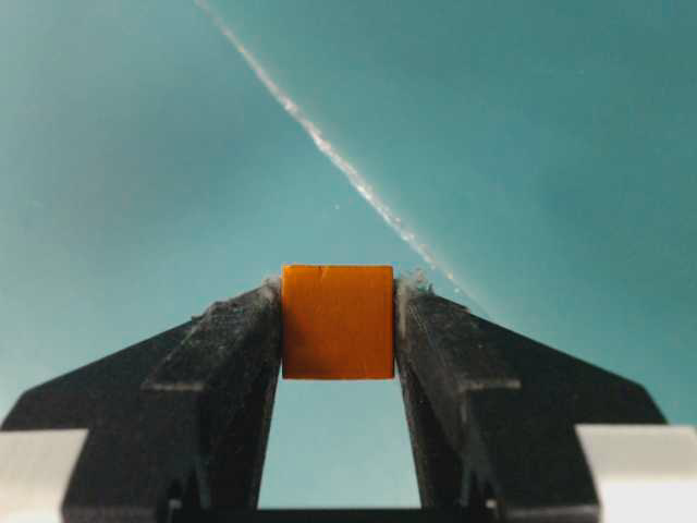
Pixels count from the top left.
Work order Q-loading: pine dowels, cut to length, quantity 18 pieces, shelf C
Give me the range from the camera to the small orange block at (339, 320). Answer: 0.14 meters
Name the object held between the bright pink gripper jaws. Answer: The jaws are black, not pink; they hold a block.
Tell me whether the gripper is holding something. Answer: Yes, it is.
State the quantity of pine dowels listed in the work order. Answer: 18 pieces
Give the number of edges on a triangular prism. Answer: Nine edges
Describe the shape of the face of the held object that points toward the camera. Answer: The face toward the camera is square.
